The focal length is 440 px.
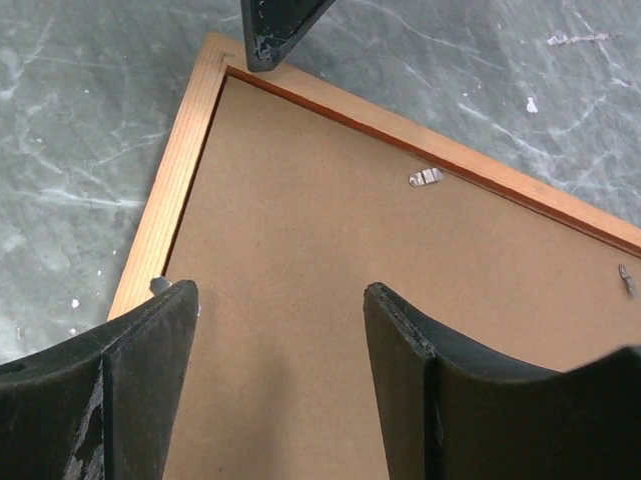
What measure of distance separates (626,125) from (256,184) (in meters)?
0.33

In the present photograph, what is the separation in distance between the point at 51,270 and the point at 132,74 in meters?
0.10

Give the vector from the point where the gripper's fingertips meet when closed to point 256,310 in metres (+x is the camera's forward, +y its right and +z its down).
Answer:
(0.041, -0.014, 0.013)

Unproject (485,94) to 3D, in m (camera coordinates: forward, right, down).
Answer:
(0.300, 0.112, -0.099)

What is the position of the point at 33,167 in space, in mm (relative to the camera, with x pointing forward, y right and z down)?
(175, -121, -31)

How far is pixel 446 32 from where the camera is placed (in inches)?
11.66

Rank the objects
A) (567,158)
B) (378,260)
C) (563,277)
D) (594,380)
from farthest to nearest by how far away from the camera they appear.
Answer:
(567,158), (563,277), (378,260), (594,380)

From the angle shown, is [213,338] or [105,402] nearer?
[105,402]

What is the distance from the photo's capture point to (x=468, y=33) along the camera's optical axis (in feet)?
1.00

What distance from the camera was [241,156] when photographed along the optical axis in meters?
0.20

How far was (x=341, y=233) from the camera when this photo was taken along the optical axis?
8.49 inches

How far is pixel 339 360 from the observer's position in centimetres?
20.3

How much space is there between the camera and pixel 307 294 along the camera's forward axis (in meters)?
0.20

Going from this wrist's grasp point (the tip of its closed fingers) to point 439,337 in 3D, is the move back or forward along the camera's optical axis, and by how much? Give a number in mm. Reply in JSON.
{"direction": "back", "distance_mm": 55}

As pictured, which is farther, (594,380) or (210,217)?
(210,217)

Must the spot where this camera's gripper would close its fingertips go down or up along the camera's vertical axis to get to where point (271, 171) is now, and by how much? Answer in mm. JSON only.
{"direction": "up", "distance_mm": 51}

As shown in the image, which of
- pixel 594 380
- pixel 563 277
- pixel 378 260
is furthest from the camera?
pixel 563 277

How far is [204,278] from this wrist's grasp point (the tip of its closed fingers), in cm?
4.9

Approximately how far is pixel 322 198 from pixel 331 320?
0.194 feet

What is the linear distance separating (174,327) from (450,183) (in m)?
0.18

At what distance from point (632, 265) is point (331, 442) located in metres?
0.25

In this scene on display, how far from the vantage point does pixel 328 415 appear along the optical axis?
0.643 feet

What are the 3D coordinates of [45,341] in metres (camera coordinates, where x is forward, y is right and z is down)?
(0.165, -0.109, 0.040)

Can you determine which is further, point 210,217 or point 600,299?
point 600,299

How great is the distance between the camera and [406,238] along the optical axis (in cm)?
23.2

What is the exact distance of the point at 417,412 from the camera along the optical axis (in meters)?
0.09

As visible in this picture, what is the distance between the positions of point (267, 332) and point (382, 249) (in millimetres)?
74
